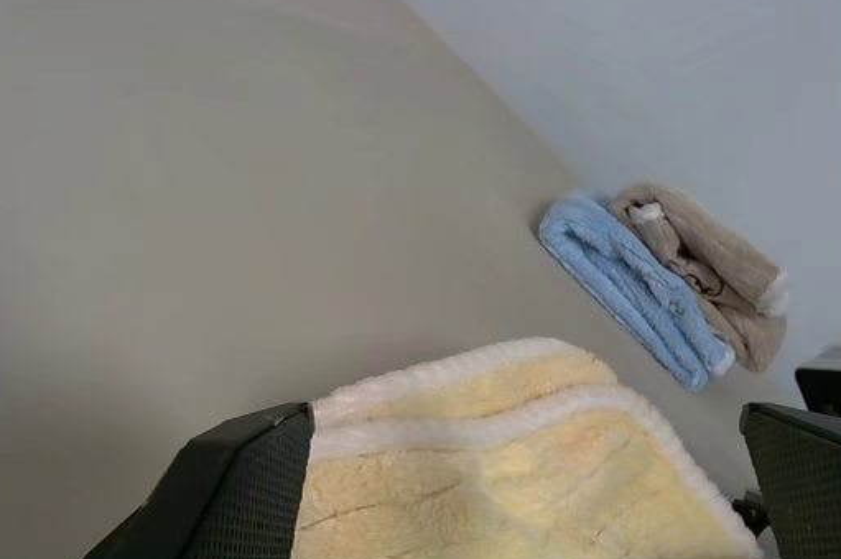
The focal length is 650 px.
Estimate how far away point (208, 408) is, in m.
0.174
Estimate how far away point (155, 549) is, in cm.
6.1
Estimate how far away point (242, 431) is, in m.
0.082
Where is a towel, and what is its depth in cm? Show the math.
Position in the image: (650, 301)
Opposite edges: (557, 202), (716, 375)
Span in pixels = √((716 − 557)² + (375 − 202)²) = 235 px
Real span ≈ 16.5 cm
Depth = focal length × real span / span in pixels = 650 × 16.5 / 235 = 45.6 cm
